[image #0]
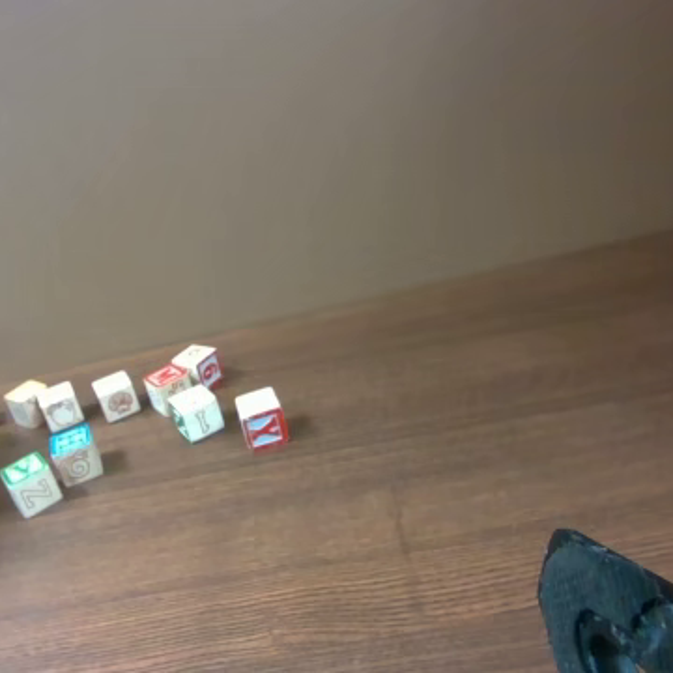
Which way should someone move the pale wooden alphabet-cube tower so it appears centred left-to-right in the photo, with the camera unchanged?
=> right
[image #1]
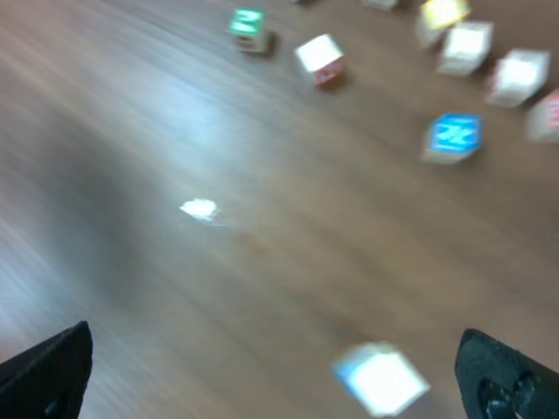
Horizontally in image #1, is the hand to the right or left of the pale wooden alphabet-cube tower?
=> left
